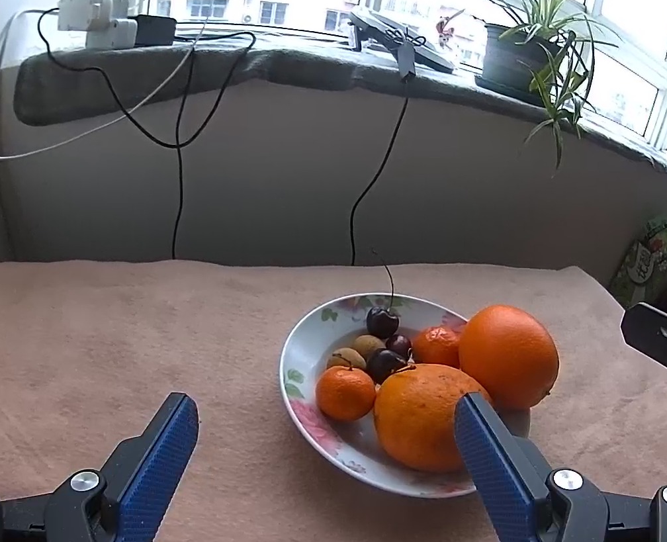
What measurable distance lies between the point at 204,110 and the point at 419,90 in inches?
10.18

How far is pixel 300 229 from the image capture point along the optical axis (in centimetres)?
52.7

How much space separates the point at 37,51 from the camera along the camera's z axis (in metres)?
0.356

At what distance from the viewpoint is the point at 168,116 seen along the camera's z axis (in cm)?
41.1

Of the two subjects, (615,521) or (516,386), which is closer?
(615,521)

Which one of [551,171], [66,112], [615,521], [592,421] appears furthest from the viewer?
[551,171]

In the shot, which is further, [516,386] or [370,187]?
[370,187]

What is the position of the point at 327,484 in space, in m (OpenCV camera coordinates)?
(-0.003, 0.125, 0.217)

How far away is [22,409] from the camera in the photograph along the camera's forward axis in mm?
204

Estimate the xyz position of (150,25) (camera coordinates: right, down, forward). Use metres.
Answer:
(-0.223, -0.308, 0.401)

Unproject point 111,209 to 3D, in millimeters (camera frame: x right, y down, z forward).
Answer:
(-277, -80, 452)

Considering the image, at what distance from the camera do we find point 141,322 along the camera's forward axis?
296 mm

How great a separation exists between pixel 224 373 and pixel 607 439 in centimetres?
31.4

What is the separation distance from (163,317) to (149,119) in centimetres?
24.6

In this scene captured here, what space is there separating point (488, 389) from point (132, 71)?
18.06 inches

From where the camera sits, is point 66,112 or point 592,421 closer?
point 592,421

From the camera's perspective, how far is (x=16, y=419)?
0.644 feet

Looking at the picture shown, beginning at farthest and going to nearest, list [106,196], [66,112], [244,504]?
1. [106,196]
2. [66,112]
3. [244,504]

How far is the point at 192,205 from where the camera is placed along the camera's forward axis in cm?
47.4

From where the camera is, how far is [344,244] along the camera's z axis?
21.90 inches

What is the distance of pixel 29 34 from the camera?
0.357m

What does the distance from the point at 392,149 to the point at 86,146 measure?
0.378 meters

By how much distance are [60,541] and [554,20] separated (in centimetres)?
79.0
